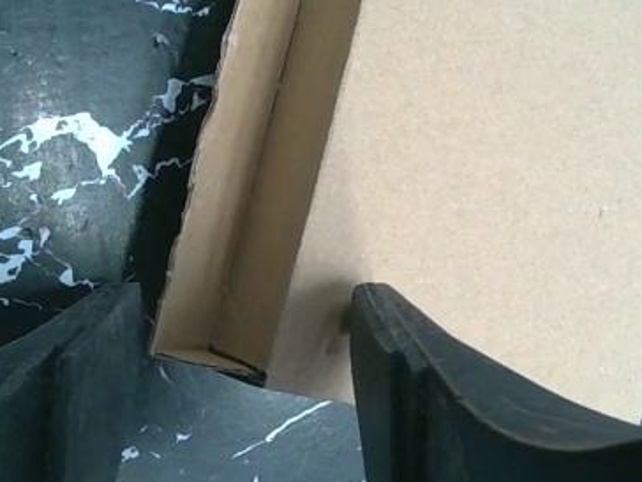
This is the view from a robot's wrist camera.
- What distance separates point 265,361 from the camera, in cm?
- About 14.5 centimetres.
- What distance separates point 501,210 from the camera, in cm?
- About 17.5 centimetres.
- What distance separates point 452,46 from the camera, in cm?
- About 16.3 centimetres.
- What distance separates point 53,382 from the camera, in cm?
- About 9.2 centimetres.
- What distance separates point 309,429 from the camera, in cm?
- About 18.9 centimetres.
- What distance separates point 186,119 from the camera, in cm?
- About 16.3 centimetres.
